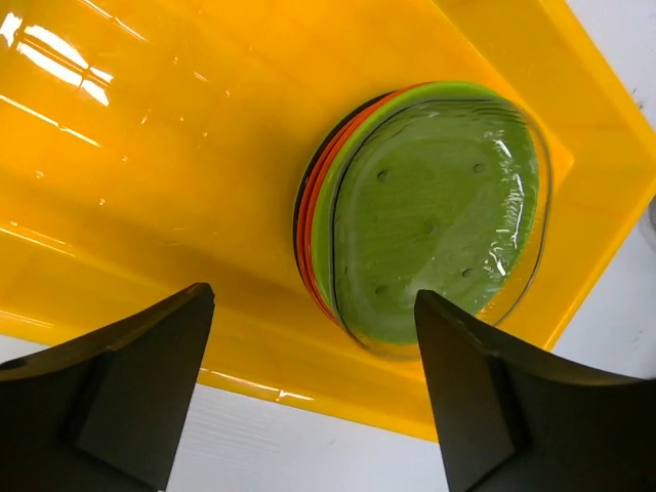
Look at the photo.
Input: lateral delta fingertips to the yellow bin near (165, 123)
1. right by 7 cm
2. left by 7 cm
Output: 2.
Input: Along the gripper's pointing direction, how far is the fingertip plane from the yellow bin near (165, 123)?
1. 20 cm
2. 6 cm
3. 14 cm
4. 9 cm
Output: 4.
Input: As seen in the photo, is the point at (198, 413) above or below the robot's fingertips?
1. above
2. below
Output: 2.
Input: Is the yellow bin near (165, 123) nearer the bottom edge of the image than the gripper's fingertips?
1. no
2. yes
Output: 1.
